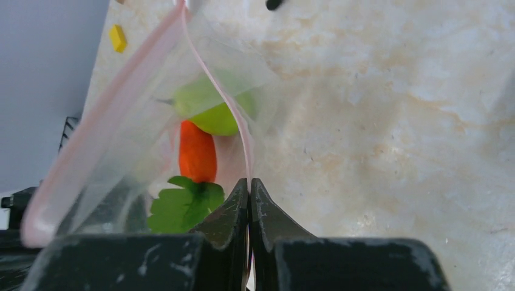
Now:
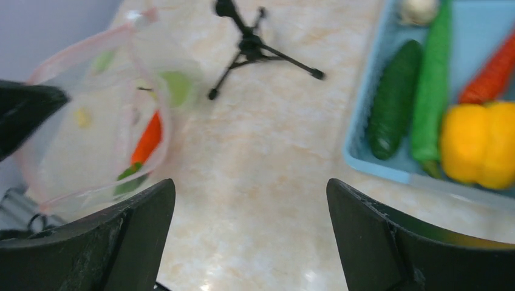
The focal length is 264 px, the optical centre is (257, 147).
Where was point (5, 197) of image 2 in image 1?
[65, 124]
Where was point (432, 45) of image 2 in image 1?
out of view
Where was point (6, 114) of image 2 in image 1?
moved
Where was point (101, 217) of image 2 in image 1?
on the gripper
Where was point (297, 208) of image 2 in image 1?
[401, 199]
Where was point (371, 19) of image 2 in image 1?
out of view
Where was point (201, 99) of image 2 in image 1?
[258, 9]
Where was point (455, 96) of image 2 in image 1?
out of view
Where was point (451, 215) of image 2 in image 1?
out of view
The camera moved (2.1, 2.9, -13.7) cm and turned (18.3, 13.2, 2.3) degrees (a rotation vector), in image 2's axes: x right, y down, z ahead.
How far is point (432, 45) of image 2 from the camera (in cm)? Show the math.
Match in image 1: out of view, so can't triangulate
Estimated depth ≈ 33.2 cm
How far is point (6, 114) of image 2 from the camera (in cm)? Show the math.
Match in image 1: it moved, so can't triangulate
Estimated depth ≈ 21.2 cm
